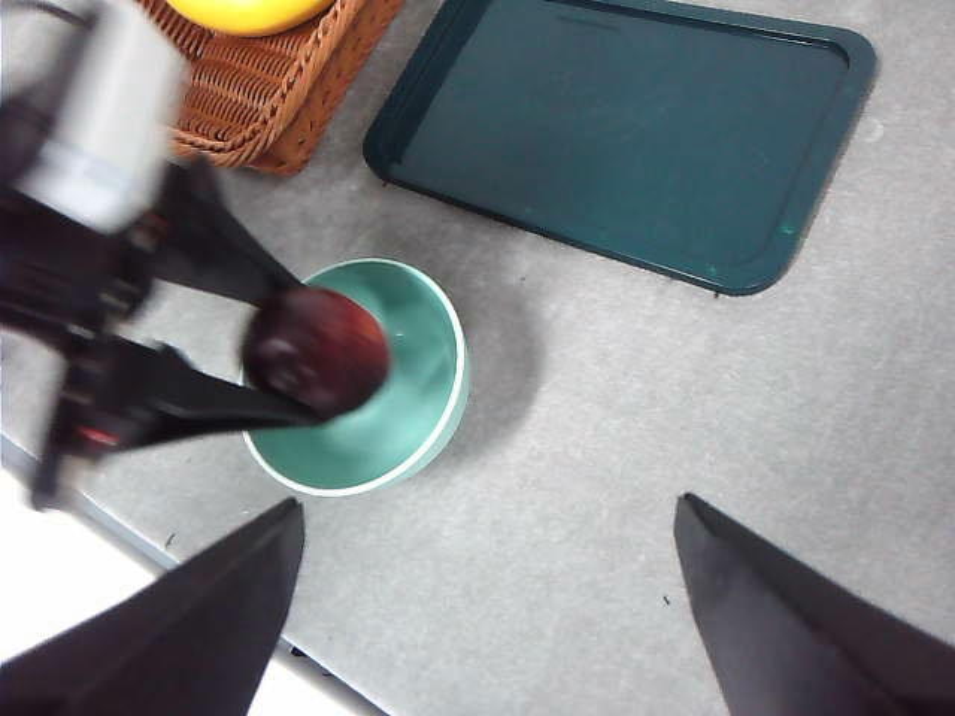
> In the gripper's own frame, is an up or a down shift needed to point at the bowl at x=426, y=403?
down
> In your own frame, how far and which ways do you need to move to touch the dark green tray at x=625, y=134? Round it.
right by 8 cm, up by 5 cm, forward by 30 cm
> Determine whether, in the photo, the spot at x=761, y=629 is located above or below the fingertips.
below
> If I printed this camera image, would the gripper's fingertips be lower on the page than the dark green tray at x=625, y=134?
yes
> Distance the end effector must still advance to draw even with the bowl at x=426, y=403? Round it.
22 cm
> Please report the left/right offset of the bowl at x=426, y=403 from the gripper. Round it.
left by 3 cm
